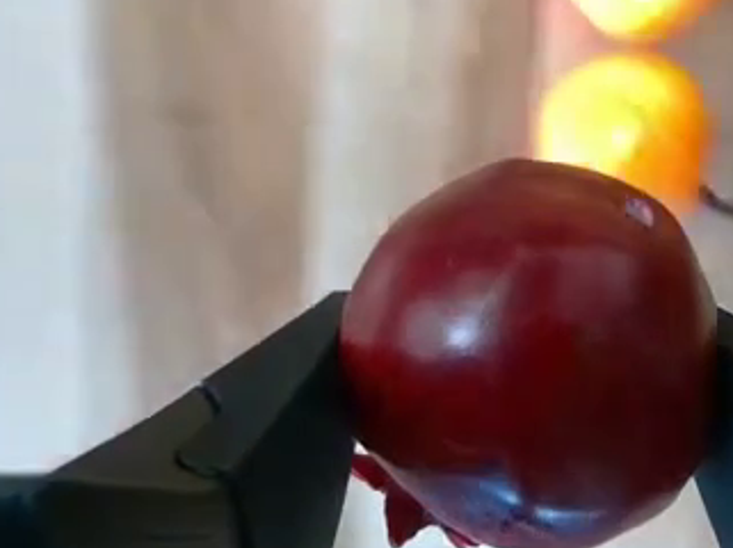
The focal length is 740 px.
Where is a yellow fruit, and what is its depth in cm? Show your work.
Location: (622, 126)
Edges: (551, 89), (706, 146)
Apparent span = √((706 - 551)² + (146 - 89)²) = 165 px
Physical span ≈ 2.9 cm
Distance = focal length × physical span / apparent span = 740 × 2.9 / 165 = 13.0 cm
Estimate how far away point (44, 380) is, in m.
0.143
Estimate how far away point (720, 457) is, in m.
0.088
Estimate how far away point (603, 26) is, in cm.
13.5
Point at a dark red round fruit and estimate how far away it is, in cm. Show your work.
Location: (530, 313)
Edges: (342, 342), (710, 375)
Apparent span = √((710 - 342)² + (375 - 342)²) = 369 px
Physical span ≈ 4.3 cm
Distance = focal length × physical span / apparent span = 740 × 4.3 / 369 = 8.6 cm
